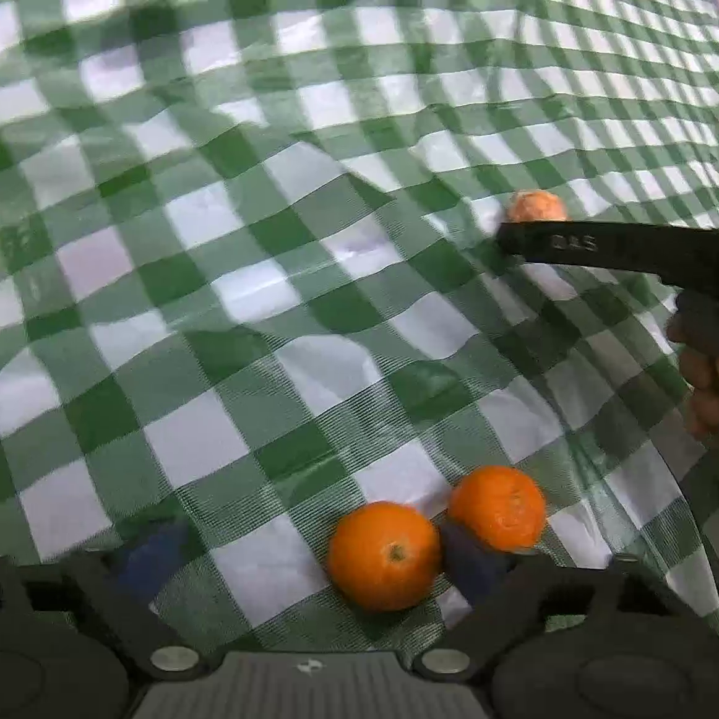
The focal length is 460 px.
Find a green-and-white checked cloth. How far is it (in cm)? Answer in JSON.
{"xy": [149, 258], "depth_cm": 20.6}
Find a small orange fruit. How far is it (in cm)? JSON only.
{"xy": [383, 557], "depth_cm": 13.2}
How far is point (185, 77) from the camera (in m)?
0.210
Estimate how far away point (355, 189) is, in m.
0.226
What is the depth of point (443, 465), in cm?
17.1
